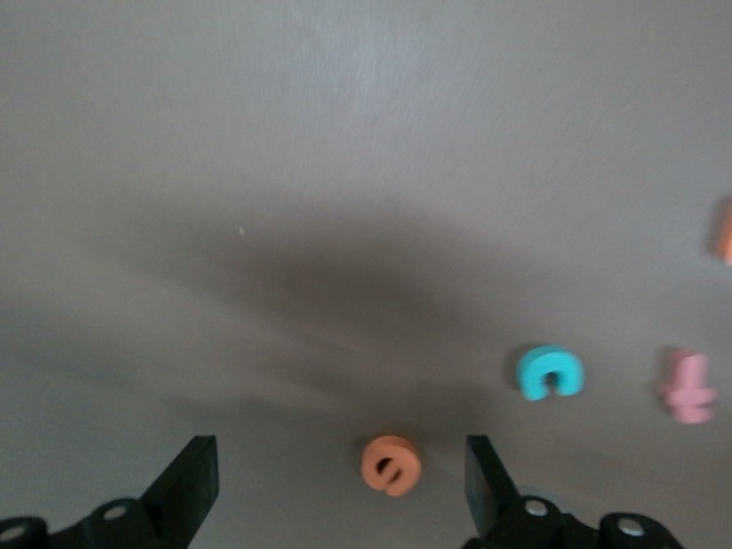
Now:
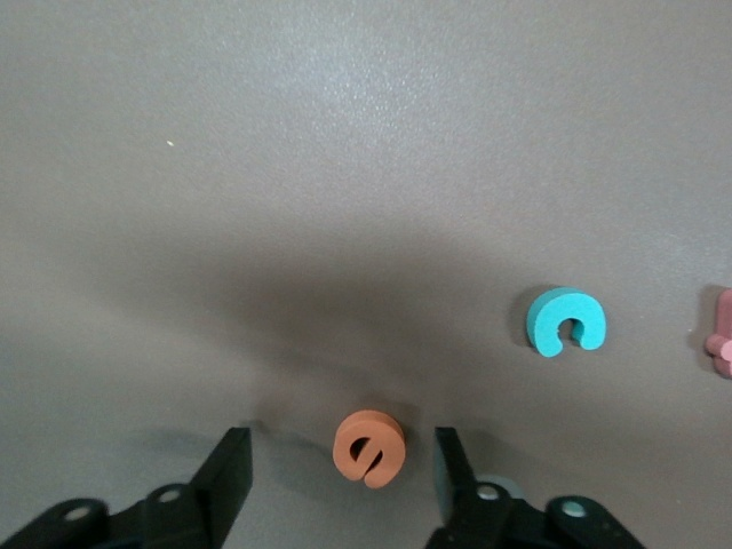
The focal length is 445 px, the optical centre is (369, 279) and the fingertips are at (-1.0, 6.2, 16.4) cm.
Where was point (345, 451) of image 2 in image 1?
[372, 466]
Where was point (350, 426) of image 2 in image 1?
[377, 448]
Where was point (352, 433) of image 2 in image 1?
[379, 453]
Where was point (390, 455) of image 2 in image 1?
[407, 473]
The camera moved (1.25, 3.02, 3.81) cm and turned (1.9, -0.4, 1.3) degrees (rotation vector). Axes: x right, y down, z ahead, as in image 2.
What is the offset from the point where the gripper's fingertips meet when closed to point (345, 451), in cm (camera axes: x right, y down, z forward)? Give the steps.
In image 1: (372, 466)
Lens distortion: small
With the camera's turn undone = (372, 466) rotated by (-1.9, 0.4, -1.3) degrees = (380, 483)
Disparity in x = 380 - 345 = 35 px
Pixels from centre = 380 - 369 = 11 px
Depth = (focal length × move right - pixels from centre × move ahead) / disparity = (445 × 1.25 - 11 × 3.81) / 35 = (556.25 - 41.91) / 35 = 514.34 / 35 = 14.7 cm
Right of the camera = (x - centre x) × depth / focal length = (345 - 369) × 14.7 / 445 = -0.8 cm
Down from the camera = (y - centre y) × depth / focal length = (451 - 279) × 14.7 / 445 = 5.7 cm
From the fingertips = (right, down, depth) - fingertips = (-0.8, 5.7, 14.7) - (-1.0, 6.2, 16.4) = (0.2, -0.5, -1.7) cm
Is that point where the fingertips would close? yes
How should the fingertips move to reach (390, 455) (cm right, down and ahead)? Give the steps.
In image 1: (407, 473)
Lens distortion: small
With the camera's turn undone = (407, 473) rotated by (-1.9, 0.4, -1.3) degrees = (415, 490)
Disparity in y = 490 - 455 = 35 px
Pixels from centre = 490 - 279 = 211 px
Depth = (focal length × move down - pixels from centre × move ahead) / disparity = (445 × 3.02 - 211 × 3.81) / 35 = (1343.9 - 803.91) / 35 = 539.99 / 35 = 15.4 cm
Right of the camera = (x - centre x) × depth / focal length = (390 - 369) × 15.4 / 445 = 0.7 cm
Down from the camera = (y - centre y) × depth / focal length = (455 - 279) × 15.4 / 445 = 6.1 cm
From the fingertips = (right, down, depth) - fingertips = (0.7, 6.1, 15.4) - (-1.0, 6.2, 16.4) = (1.7, -0.1, -1.0) cm
Is that point where the fingertips would close? yes
